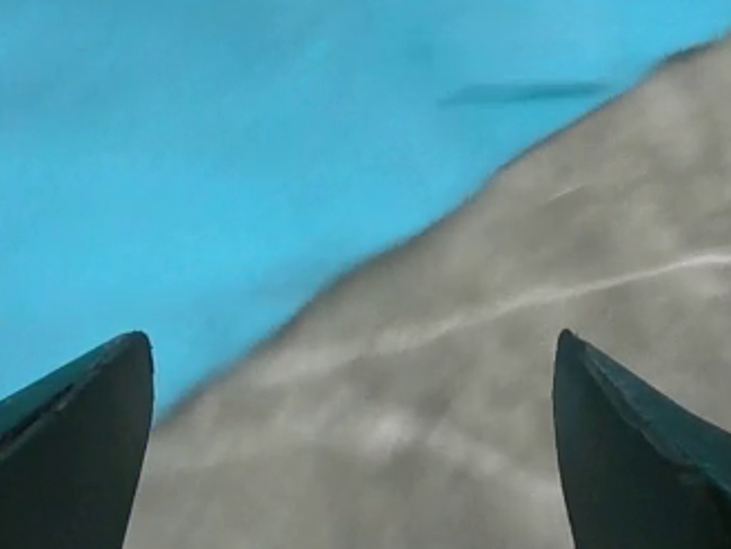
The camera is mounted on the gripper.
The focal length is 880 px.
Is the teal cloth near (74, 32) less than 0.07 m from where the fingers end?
nope

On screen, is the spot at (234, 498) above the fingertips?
nope

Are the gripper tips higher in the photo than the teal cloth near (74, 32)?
nope

